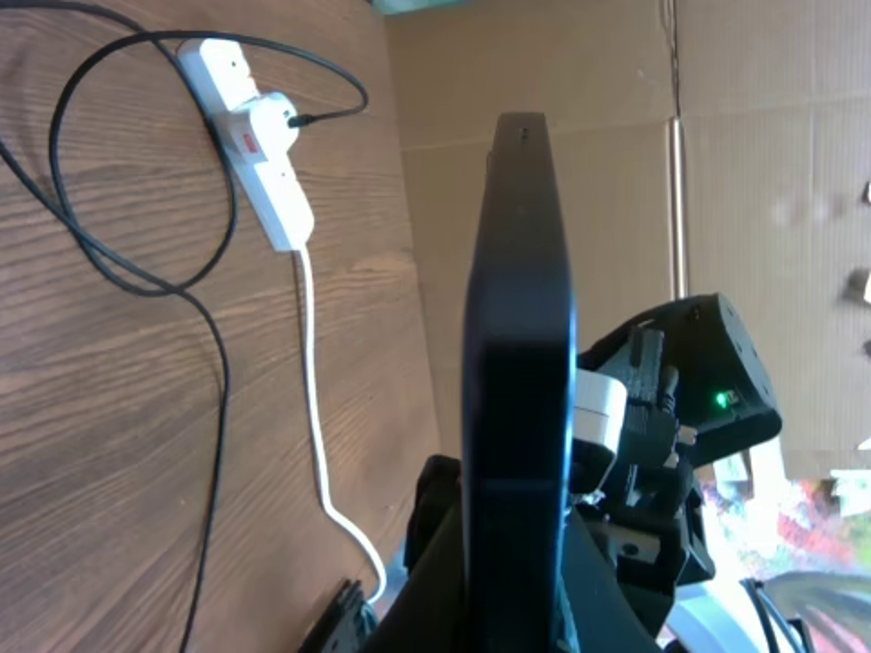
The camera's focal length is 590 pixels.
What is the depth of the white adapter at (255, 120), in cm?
54.9
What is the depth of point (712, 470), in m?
1.011
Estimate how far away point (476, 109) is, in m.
0.939
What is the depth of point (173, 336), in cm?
46.6
